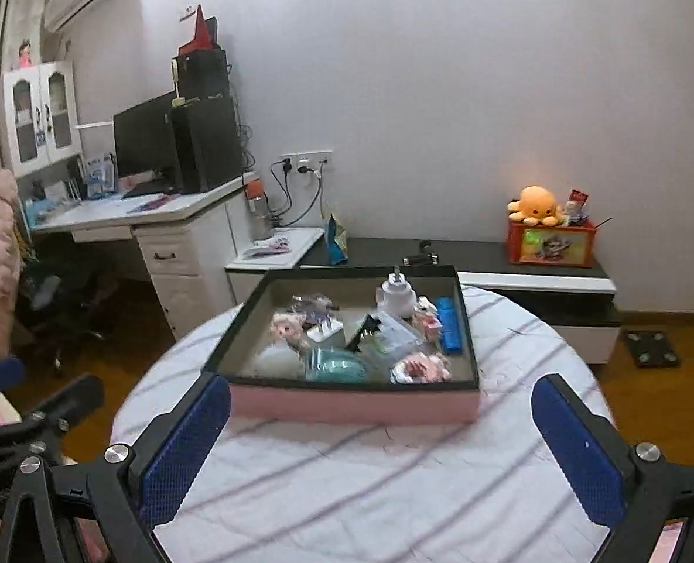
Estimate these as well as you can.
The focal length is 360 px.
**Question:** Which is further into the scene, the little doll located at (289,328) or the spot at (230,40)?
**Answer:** the spot at (230,40)

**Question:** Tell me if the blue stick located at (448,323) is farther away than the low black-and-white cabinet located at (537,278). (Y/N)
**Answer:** N

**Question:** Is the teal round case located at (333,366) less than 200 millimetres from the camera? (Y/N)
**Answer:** N

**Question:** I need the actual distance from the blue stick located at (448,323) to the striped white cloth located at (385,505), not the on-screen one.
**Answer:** 247 millimetres

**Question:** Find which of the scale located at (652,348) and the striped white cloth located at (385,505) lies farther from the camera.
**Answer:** the scale

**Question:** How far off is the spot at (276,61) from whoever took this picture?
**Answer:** 1307 millimetres

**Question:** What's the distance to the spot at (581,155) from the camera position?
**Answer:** 1138 millimetres

